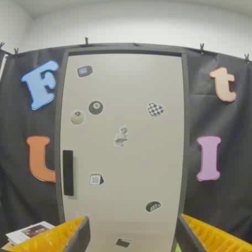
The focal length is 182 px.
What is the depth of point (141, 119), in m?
0.49
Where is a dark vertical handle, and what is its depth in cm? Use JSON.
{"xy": [68, 173], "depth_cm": 50.9}
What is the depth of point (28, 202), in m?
1.02
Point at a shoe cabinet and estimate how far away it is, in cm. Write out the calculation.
Position in the image: (123, 157)
Edges: (54, 152), (184, 157)
Apparent span = √((184 - 54)² + (157 - 152)²) = 130 px
Real span ≈ 38.1 cm
Distance = focal length × real span / apparent span = 182 × 38.1 / 130 = 53.3 cm
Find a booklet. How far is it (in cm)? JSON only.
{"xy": [29, 233], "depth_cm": 69.7}
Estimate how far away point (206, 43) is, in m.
1.01
